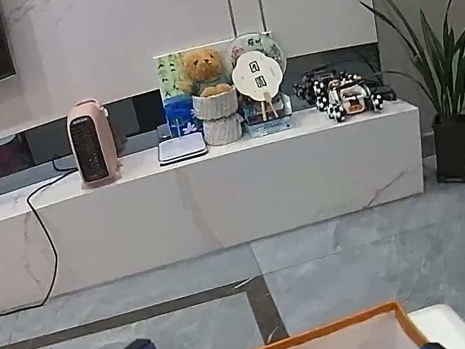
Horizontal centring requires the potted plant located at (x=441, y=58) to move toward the left.
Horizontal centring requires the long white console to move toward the left.
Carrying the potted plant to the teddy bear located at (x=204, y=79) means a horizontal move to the left in the frame.
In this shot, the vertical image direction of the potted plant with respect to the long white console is up.
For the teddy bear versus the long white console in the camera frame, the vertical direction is up.
